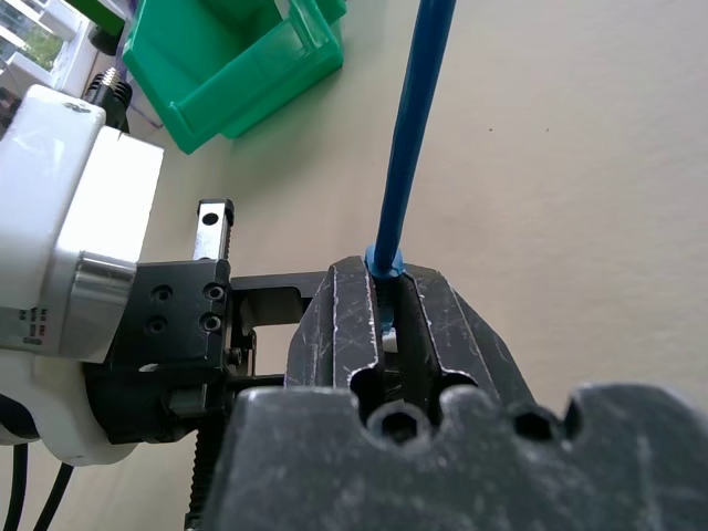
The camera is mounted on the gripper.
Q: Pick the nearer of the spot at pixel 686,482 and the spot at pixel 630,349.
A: The spot at pixel 686,482
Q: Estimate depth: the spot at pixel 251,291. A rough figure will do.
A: Approx. 14 centimetres
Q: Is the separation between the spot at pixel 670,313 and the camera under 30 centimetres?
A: Yes
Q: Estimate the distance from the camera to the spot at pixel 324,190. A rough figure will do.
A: Approx. 23 centimetres
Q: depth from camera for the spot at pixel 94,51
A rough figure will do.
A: Approx. 63 centimetres
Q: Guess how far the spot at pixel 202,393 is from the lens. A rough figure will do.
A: Approx. 12 centimetres
